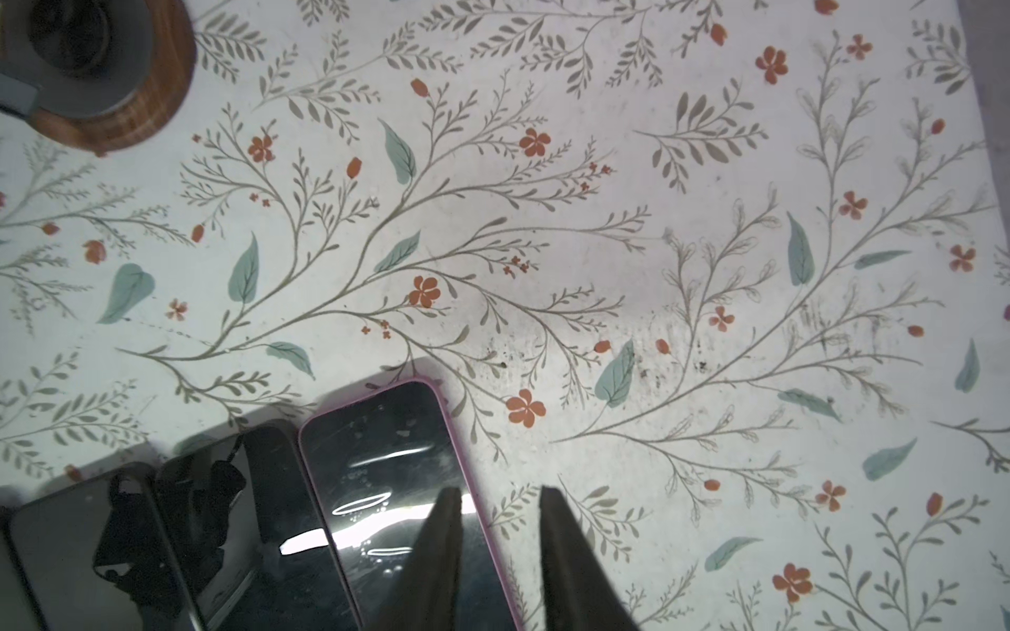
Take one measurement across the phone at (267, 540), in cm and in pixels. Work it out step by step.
Physical size ≈ 7.2 cm
Edge pixels: (182, 569), (322, 523)
Size in pixels = √((322 - 182)² + (569 - 523)²) = 147 px
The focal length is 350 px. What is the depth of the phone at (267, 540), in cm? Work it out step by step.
Depth = focal length · physical size / size in pixels = 350 · 7.2 / 147 = 17.1 cm
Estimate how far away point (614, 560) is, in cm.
18.1
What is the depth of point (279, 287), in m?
0.179
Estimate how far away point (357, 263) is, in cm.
17.9
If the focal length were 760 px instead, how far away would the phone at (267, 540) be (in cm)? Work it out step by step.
Depth = focal length · physical size / size in pixels = 760 · 7.2 / 147 = 37.2 cm
